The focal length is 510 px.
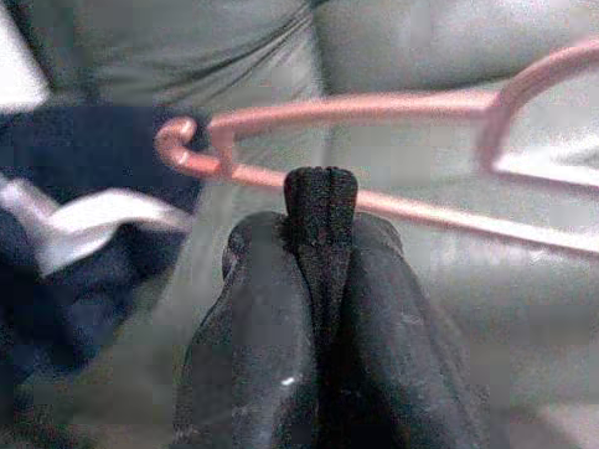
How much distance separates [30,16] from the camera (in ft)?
3.08

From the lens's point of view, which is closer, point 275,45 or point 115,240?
point 115,240

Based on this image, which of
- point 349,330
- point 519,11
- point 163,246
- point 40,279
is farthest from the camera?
point 519,11

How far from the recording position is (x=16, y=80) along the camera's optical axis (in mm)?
909

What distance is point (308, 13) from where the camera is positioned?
0.94 metres

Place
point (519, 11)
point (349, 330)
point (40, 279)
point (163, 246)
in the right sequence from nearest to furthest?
point (349, 330), point (40, 279), point (163, 246), point (519, 11)

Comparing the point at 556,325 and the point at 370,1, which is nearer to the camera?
the point at 556,325

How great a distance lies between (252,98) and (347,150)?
0.22 metres

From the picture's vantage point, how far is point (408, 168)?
727 millimetres

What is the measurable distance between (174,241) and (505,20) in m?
0.69

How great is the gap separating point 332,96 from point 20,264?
0.67 meters

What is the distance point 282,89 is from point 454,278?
0.52 m

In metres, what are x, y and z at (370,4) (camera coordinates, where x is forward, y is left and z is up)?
(0.903, -0.129, 0.401)

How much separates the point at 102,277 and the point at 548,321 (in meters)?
0.46

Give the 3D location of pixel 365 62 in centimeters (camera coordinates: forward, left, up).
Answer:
(90.8, -11.9, 29.5)

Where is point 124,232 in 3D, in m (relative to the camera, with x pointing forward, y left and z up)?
(0.499, 0.176, -0.008)

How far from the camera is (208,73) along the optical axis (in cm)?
91.1

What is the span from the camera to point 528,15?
852mm

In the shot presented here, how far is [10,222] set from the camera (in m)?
0.41

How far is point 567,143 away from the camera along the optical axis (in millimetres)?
673

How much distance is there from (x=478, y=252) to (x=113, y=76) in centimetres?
72.8

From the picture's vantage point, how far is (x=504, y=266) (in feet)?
1.80

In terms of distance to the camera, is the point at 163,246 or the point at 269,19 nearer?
the point at 163,246
